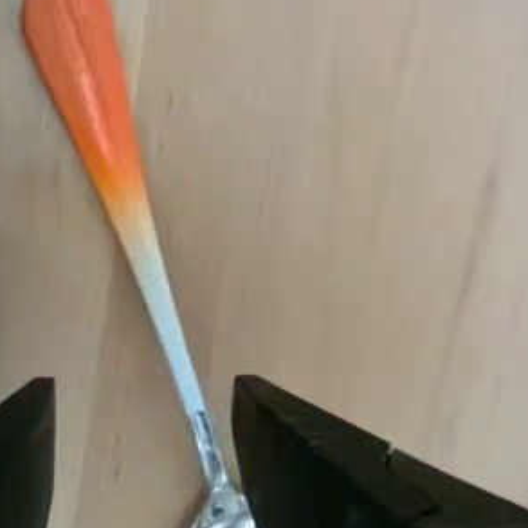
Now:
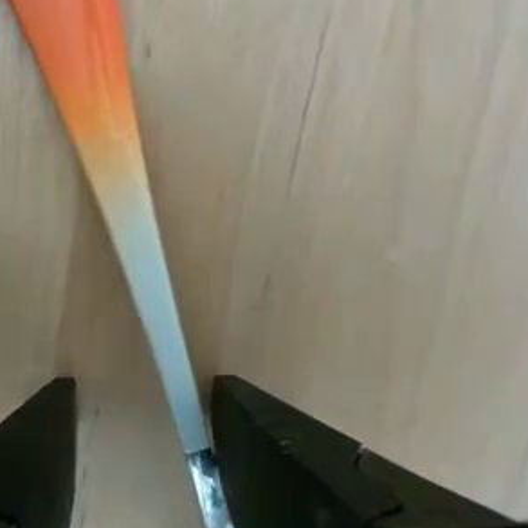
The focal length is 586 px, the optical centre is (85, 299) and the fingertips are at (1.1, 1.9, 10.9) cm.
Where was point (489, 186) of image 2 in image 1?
[393, 234]
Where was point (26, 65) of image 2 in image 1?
[75, 160]
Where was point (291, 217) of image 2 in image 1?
[259, 255]
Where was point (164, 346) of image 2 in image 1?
[175, 342]
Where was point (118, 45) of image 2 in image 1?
[132, 147]
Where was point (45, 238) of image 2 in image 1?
[93, 271]
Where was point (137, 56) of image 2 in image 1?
[154, 150]
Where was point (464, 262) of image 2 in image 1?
[379, 286]
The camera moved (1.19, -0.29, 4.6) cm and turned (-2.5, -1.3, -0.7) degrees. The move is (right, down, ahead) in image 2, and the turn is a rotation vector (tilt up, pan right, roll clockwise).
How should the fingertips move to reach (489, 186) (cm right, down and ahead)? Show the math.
Match in image 1: (393, 234)
Lens distortion: small
Without the rotation = (393, 234) rotated by (2.5, 1.3, 0.7) degrees = (413, 211)
Disparity in x = 413 - 489 = -76 px
Pixels from centre = 413 - 85 = 328 px
Depth = (focal length * move right - pixels from centre * move ahead) / disparity = (586 * 1.19 - 328 * 4.6) / (-76) = (697.34 - 1508.8) / (-76) = -811.46 / (-76) = 10.7 cm
Right of the camera = (x - centre x) * depth / focal length = (489 - 85) * 10.7 / 586 = 7.4 cm
Down from the camera = (y - centre y) * depth / focal length = (186 - 299) * 10.7 / 586 = -2.1 cm
Offset = (right, down, depth) - fingertips = (7.4, -2.1, 10.7) - (1.1, 1.9, 10.9) = (6.3, -4.0, -0.2) cm
Between the fingers? no
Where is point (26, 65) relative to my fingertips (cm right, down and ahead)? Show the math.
Match in image 1: (75, 160)
Lens distortion: small
Without the rotation = (75, 160) rotated by (2.5, 1.3, 0.7) degrees = (90, 133)
Disparity in y = 133 - 65 = 68 px
Pixels from centre = 133 - 299 = -166 px
Depth = (focal length * move down - pixels from centre * move ahead) / disparity = (586 * (-0.29) - (-166) * 4.6) / 68 = (-169.94 - (-763.6)) / 68 = 593.66 / 68 = 8.7 cm
Right of the camera = (x - centre x) * depth / focal length = (26 - 85) * 8.7 / 586 = -0.9 cm
Down from the camera = (y - centre y) * depth / focal length = (65 - 299) * 8.7 / 586 = -3.5 cm
Offset = (right, down, depth) - fingertips = (-0.9, -3.5, 8.7) - (1.1, 1.9, 10.9) = (-2.0, -5.4, -2.2) cm
Between the fingers? no
